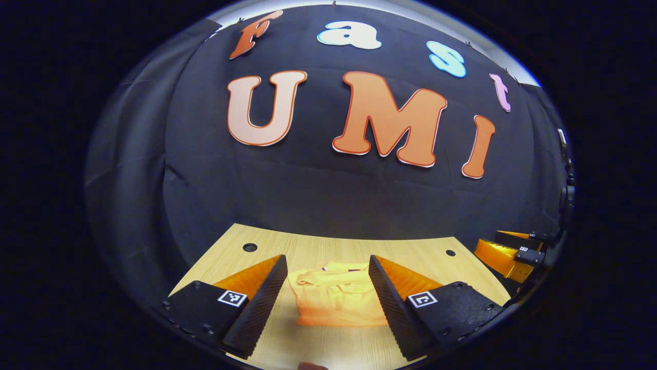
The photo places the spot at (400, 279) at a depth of 10 centimetres.
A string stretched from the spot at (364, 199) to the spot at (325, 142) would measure 27 centimetres.
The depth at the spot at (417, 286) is 8 centimetres.
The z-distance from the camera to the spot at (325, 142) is 51 centimetres.
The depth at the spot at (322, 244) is 63 centimetres.
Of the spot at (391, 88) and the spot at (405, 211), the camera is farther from the spot at (405, 211).
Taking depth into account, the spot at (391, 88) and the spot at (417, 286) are 59 centimetres apart.
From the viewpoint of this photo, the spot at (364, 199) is 59 centimetres away.
